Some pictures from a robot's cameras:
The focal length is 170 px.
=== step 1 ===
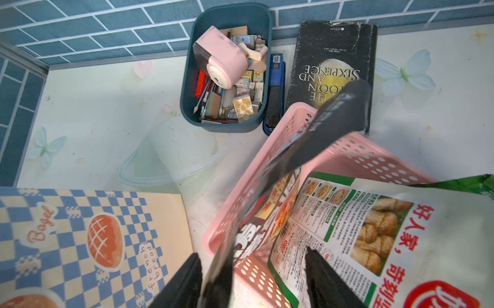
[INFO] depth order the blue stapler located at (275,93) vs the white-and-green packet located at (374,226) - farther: the blue stapler
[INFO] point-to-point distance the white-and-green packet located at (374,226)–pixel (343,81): 263 millimeters
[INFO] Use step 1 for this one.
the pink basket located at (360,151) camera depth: 266 millimeters
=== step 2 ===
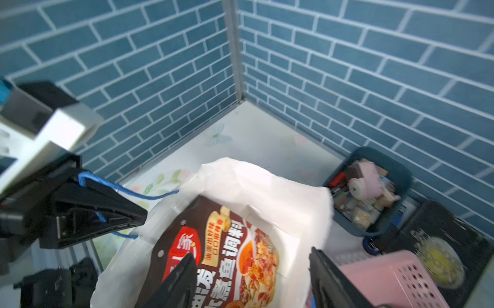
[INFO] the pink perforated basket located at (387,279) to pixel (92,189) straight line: 579 millimeters
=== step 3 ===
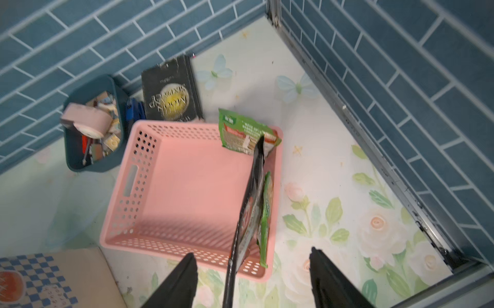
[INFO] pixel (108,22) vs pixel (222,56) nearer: pixel (108,22)
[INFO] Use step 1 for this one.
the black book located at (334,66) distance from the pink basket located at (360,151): 174 millimeters
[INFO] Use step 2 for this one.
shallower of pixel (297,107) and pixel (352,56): pixel (352,56)
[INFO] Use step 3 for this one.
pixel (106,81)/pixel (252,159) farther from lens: pixel (106,81)
